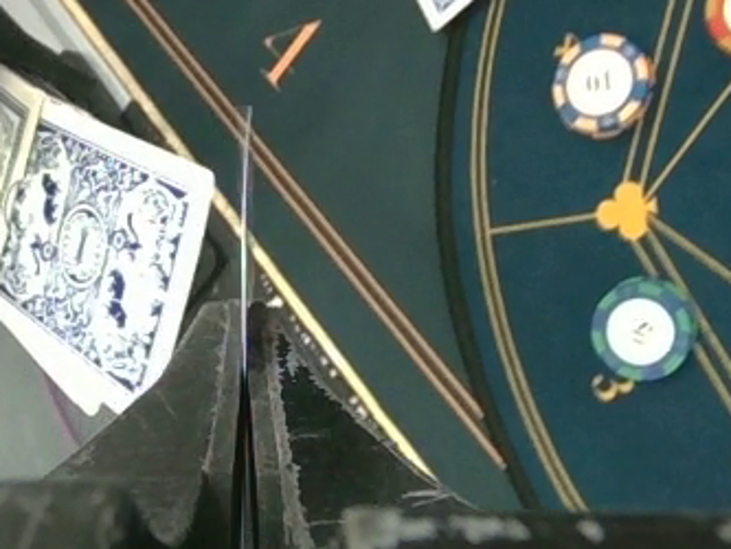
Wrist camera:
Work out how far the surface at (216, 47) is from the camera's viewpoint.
0.547 metres
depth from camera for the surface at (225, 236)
0.541 metres
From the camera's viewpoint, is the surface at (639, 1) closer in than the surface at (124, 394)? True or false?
false
